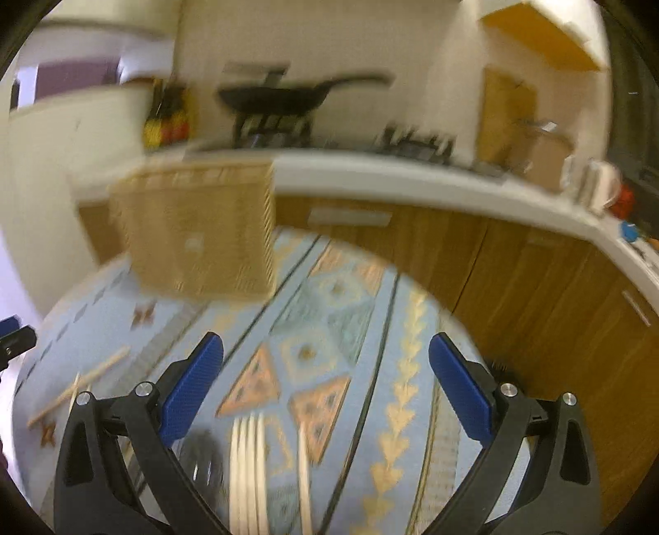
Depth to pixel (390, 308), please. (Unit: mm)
Maybe 286 millimetres.
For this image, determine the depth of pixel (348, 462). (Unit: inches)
5.7 inches from the camera.
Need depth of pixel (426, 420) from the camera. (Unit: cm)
17.4 centimetres, roughly.
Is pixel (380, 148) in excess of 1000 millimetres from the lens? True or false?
False.
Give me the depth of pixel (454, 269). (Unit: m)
The camera is 0.518 metres from pixel (454, 269).
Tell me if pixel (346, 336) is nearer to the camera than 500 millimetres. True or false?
True.
